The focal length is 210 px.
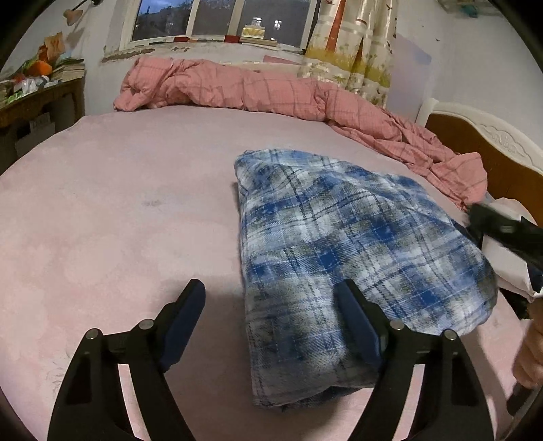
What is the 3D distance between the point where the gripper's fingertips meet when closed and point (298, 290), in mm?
22

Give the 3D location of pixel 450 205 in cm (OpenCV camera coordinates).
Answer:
(58.9, -7.1, 49.6)

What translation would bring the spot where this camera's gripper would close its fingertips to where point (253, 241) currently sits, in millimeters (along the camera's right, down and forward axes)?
(-13, -23, 30)

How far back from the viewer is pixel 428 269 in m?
0.10

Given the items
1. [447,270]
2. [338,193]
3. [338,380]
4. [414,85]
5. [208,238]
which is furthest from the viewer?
[414,85]

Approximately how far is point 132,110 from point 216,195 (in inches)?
28.05

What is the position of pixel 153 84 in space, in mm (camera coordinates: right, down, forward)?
(-441, -537, 562)

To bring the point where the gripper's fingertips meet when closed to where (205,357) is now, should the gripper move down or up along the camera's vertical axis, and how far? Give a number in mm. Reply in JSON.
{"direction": "down", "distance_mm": 52}

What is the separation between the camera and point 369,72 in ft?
2.78

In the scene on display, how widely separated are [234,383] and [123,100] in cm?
95.8

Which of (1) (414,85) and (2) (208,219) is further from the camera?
(1) (414,85)

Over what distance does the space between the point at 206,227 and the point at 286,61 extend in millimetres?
1169

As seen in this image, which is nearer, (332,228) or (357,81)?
(332,228)

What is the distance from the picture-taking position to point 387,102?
43.35 inches

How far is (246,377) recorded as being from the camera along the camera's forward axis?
0.11 m

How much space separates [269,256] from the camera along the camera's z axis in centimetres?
14.2

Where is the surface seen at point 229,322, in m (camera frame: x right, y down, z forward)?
(-0.030, 0.070, 0.139)

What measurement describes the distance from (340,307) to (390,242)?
0.06 meters

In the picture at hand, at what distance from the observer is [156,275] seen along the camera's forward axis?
153 mm

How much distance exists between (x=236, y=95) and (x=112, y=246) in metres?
0.78

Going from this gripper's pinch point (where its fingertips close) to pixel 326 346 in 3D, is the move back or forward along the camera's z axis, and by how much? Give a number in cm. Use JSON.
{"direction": "back", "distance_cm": 4.3}

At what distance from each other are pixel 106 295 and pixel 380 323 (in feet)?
0.61

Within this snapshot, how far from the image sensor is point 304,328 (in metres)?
0.10

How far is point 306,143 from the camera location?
533mm

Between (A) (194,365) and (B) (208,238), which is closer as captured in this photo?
(A) (194,365)

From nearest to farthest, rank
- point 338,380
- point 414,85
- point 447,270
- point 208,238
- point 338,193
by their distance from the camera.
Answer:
1. point 338,380
2. point 447,270
3. point 338,193
4. point 208,238
5. point 414,85

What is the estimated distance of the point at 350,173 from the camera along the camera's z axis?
188mm
